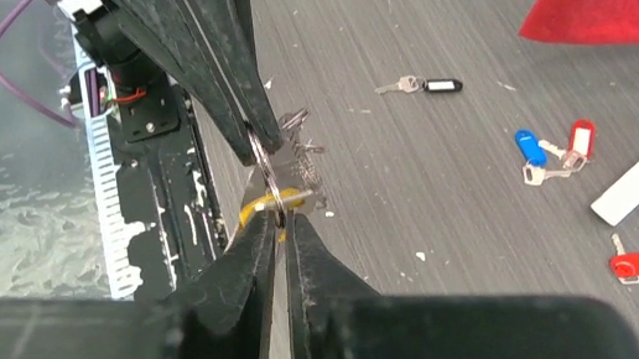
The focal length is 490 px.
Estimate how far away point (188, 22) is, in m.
0.127
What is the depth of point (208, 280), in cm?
9.1
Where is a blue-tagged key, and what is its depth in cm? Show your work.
Position in the image: (534, 154)
Edge pixels: (521, 130), (540, 166)
Span in the image = sqrt((540 - 521)^2 + (166 - 130)^2) = 41 px
Actual span ≈ 4.6 cm
Distance from the camera = focal length * actual span / span in the image = 490 * 4.6 / 41 = 55.0 cm
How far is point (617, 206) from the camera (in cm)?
49.1
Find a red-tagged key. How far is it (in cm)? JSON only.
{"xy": [583, 131], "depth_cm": 54.3}
